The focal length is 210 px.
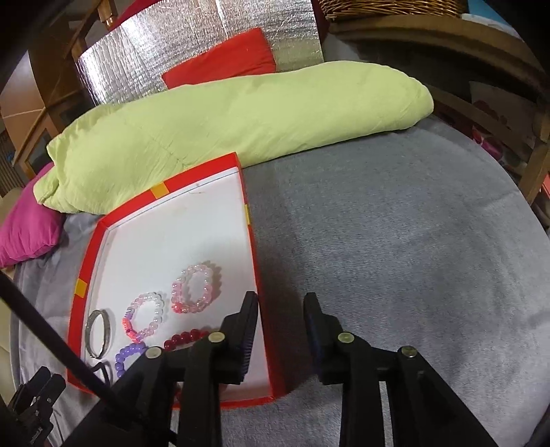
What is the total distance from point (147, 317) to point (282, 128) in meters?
0.270

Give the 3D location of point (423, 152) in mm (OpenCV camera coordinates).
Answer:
(207, -128, 230)

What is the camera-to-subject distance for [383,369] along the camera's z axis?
6.3 cm

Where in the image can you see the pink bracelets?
[195,288]

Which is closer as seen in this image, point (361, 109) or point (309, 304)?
point (309, 304)

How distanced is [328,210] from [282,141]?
12.3cm

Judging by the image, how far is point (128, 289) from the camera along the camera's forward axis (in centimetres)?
19.5

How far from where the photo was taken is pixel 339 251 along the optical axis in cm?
17.3

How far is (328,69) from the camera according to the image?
0.793 ft

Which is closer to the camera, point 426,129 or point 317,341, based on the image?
point 317,341

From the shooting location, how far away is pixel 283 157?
280mm

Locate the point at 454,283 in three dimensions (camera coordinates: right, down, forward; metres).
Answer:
(0.146, 0.034, 0.129)

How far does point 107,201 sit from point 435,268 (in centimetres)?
48.8

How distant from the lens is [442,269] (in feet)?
0.455

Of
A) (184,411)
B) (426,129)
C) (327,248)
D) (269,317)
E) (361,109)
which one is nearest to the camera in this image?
(184,411)

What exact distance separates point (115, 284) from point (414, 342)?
0.314 metres

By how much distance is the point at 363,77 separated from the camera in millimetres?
219

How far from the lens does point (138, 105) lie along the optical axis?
0.813ft
